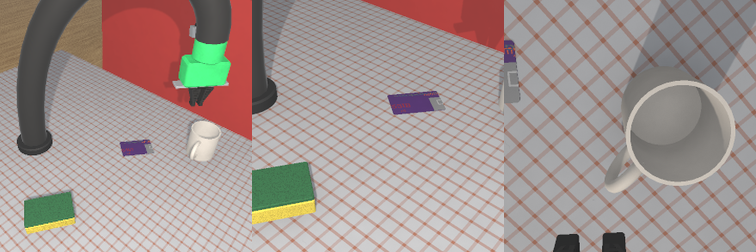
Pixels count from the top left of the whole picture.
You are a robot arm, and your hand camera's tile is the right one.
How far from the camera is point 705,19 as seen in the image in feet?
0.922

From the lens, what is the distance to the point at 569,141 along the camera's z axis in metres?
0.305

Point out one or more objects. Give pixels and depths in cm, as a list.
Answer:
- mug [672,130]: 30.4 cm

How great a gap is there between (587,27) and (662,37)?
0.064 metres

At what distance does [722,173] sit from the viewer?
1.064ft

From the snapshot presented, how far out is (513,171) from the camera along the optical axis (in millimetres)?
310

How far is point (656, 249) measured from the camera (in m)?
0.344

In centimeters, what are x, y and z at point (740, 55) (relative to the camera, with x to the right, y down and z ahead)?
(9.7, -6.2, 29.2)

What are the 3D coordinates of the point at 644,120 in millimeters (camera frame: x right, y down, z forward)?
(13, -5, 300)

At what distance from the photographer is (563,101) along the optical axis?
0.964 feet

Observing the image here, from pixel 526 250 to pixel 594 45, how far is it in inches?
8.22

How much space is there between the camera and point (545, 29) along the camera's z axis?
0.901ft

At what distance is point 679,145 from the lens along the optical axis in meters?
0.297
